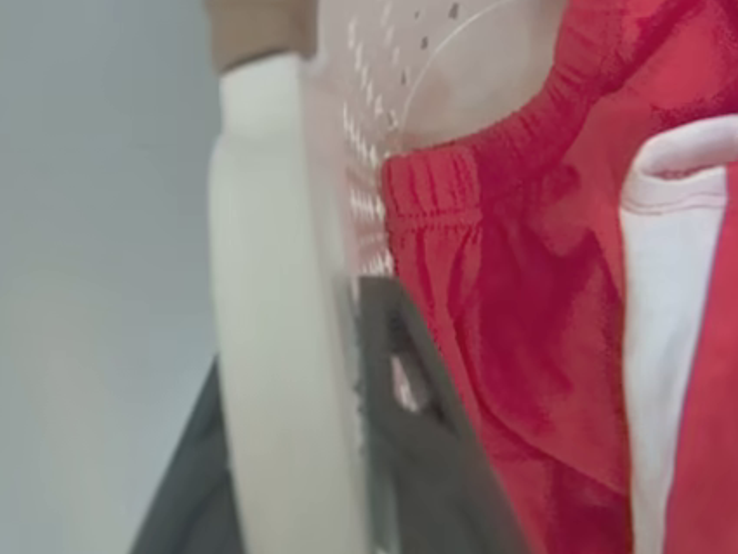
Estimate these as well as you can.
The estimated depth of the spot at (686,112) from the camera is 17 centimetres.
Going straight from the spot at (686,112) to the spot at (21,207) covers 17 centimetres.
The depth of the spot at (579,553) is 21 centimetres.
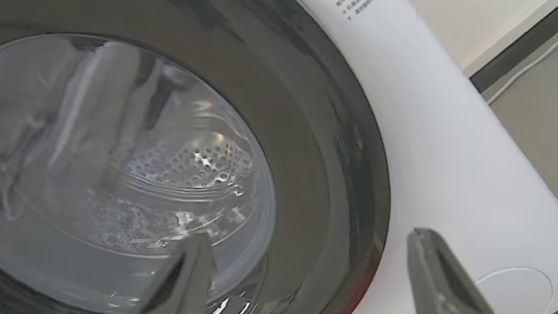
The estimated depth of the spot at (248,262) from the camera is 47 centimetres.
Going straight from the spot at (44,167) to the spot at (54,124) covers 5 centimetres.
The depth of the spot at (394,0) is 36 centimetres.
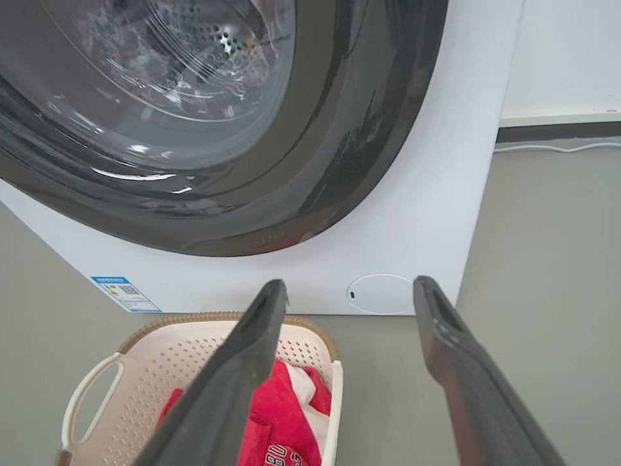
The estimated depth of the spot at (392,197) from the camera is 31 centimetres.
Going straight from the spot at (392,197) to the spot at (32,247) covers 103 centimetres.
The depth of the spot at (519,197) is 61 centimetres.
